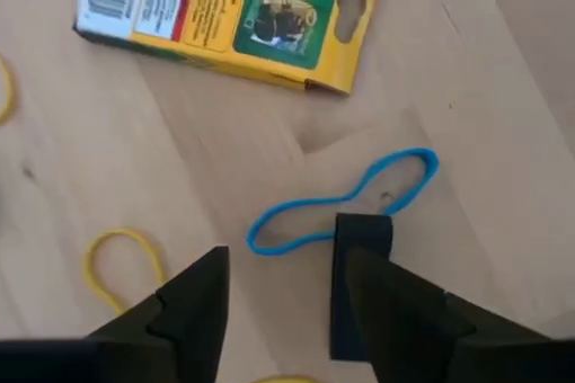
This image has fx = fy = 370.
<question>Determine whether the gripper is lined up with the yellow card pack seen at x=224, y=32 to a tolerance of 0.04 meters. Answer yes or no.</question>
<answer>No</answer>
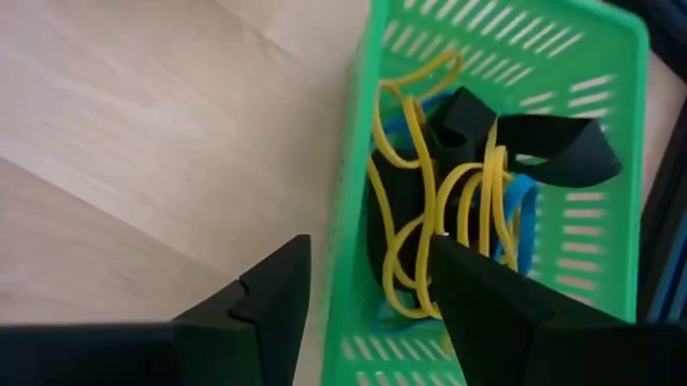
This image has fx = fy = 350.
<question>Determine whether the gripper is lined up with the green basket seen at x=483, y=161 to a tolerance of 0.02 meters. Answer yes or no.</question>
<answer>No</answer>
